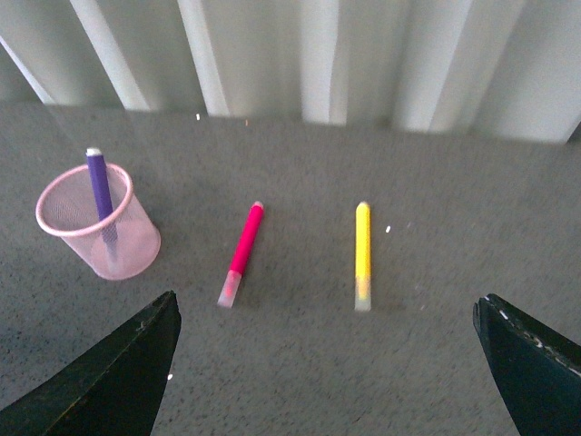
How far would the fingers have to move in a straight line to touch the pink pen at (255,217)? In mm, please. Number only. -> 323
Along the gripper's forward direction, how far do the fingertips have left to the pink cup at (118,245)? In mm, please. Number only. -> 215
how far left or right do the fingers have to go to be in line with the pink cup at (118,245)
In mm, please. -> left 177
